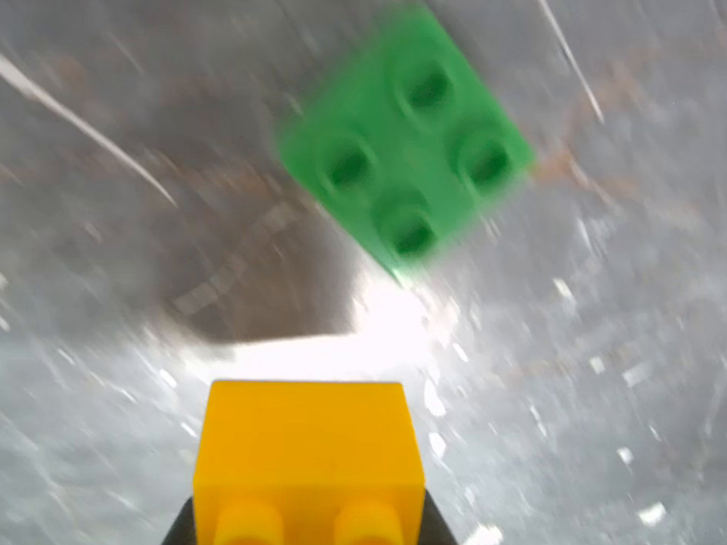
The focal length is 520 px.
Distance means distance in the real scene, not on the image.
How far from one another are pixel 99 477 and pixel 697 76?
0.16 meters

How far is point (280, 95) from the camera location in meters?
0.10

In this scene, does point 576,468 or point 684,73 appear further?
point 576,468

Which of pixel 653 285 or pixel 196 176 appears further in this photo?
pixel 653 285

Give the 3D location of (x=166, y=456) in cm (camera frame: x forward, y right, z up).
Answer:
(12.6, -4.9, -4.2)

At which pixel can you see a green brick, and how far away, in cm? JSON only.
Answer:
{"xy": [404, 139], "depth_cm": 8.3}

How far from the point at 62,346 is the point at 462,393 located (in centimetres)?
9.5

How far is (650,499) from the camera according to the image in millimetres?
167

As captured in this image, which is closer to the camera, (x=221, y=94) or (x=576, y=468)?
(x=221, y=94)

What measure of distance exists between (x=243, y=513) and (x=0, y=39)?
0.08 metres

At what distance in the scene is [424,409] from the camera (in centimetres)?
13.5

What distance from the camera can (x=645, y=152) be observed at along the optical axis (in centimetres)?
11.6

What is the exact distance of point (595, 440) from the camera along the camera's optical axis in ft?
0.50

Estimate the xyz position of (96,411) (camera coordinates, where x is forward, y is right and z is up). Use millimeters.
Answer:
(116, -62, -30)

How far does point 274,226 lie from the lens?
0.347 feet

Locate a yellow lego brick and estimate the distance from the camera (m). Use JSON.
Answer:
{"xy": [309, 471], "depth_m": 0.071}

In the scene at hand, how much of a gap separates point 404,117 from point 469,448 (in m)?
0.09

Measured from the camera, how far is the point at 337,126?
0.262 ft

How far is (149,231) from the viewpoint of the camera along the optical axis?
10.1 centimetres
